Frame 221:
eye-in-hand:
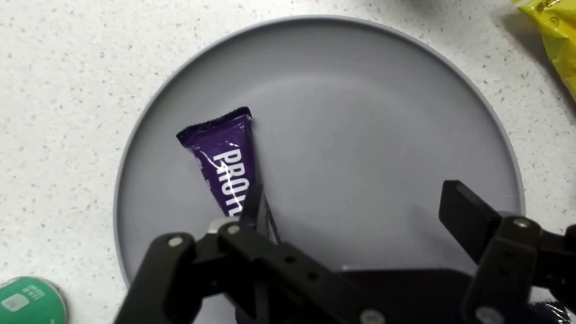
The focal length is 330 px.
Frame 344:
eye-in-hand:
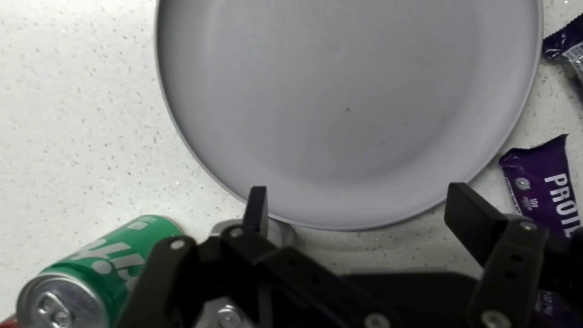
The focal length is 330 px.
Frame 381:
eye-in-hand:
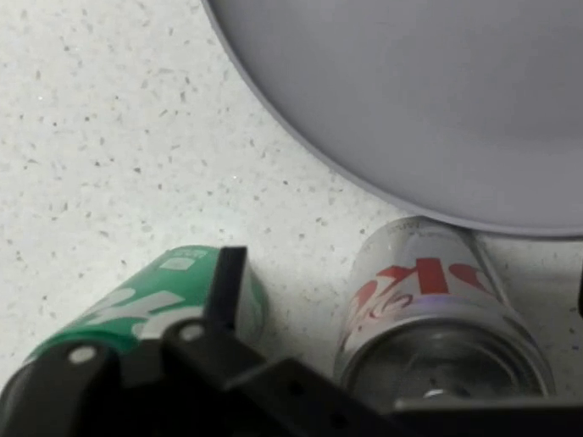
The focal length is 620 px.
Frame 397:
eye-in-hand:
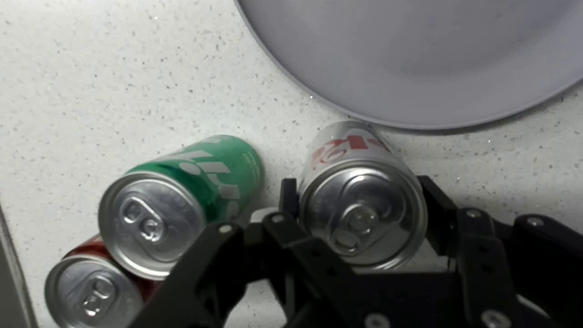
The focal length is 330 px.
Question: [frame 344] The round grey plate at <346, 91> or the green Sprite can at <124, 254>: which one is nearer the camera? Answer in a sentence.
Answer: Of the round grey plate at <346, 91> and the green Sprite can at <124, 254>, nearest the camera position is the green Sprite can.

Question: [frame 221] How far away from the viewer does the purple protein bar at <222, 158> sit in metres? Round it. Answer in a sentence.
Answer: Relative to the camera, the purple protein bar at <222, 158> sits at a depth of 0.20 m.

